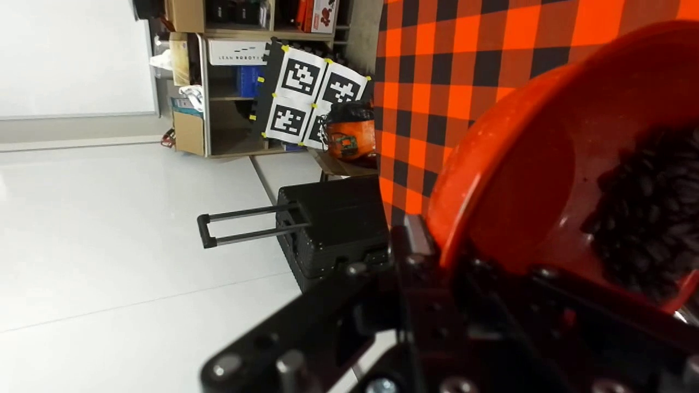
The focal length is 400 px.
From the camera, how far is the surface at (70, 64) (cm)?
244.3 cm, roughly.
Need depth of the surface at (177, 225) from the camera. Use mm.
It's about 2111 mm away.
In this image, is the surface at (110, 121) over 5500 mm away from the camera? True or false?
False
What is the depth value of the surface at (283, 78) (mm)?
The camera is 2118 mm from the surface at (283, 78).
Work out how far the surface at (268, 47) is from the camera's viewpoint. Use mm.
The surface at (268, 47) sits about 2108 mm away.
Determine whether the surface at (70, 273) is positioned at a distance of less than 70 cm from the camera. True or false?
False
